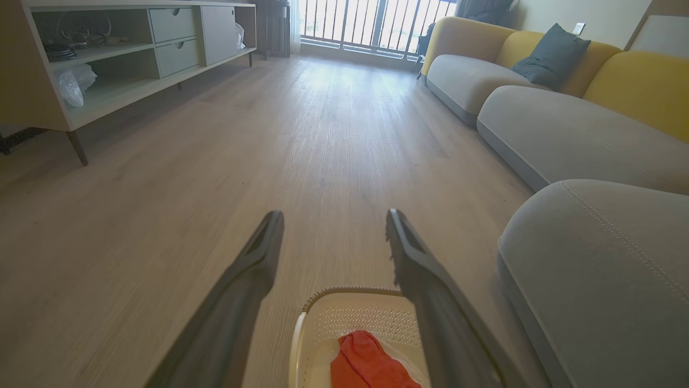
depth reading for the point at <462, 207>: 40.1 inches
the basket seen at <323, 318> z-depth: 19.1 inches
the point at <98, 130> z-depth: 43.7 inches
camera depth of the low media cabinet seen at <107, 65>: 44.7 inches
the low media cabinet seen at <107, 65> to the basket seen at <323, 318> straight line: 56.8 inches
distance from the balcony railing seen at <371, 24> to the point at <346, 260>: 131.5 inches
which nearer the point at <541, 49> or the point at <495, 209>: The point at <495, 209>
